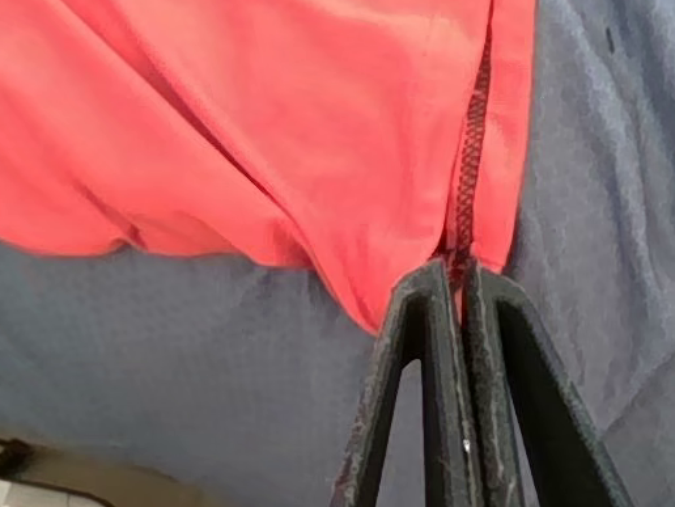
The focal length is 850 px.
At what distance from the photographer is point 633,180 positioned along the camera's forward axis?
0.287m

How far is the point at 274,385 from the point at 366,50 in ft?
0.528

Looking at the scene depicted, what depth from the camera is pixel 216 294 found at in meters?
0.357

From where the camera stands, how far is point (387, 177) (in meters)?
0.281

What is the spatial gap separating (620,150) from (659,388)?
0.290 ft

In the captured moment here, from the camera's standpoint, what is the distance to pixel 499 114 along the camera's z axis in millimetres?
275

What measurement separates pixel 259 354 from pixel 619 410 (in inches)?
6.06

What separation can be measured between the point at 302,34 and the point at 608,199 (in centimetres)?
12.1

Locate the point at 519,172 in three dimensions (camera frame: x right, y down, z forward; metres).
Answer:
(0.058, -0.026, 0.268)

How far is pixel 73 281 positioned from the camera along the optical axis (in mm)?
383

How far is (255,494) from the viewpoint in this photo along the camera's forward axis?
453 mm

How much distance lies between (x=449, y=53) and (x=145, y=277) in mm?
164

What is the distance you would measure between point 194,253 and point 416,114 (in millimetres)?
118

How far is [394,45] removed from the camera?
0.935 feet

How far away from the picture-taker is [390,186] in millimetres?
280

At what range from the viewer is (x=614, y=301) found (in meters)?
0.297

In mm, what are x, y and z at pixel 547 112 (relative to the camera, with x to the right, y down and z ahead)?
(73, -49, 294)

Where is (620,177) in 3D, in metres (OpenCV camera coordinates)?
(0.097, -0.026, 0.288)

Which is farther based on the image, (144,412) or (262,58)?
(144,412)
